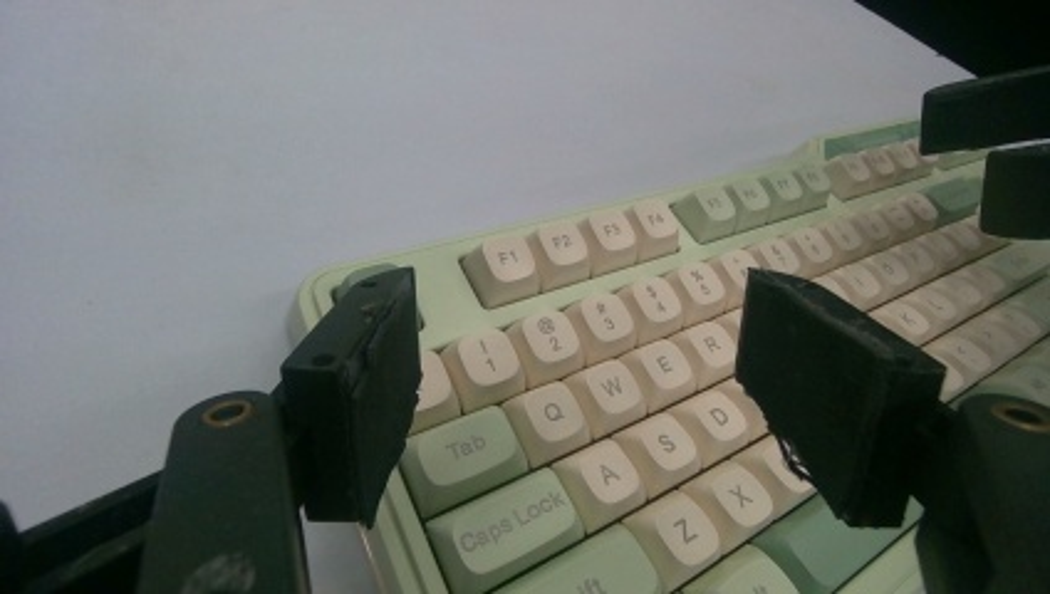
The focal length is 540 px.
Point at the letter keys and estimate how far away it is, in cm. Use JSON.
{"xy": [595, 397], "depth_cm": 13.8}
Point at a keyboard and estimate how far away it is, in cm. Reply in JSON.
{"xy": [583, 243], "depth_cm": 16.4}
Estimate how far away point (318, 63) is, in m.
0.265
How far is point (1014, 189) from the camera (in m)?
0.136
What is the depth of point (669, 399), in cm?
14.7
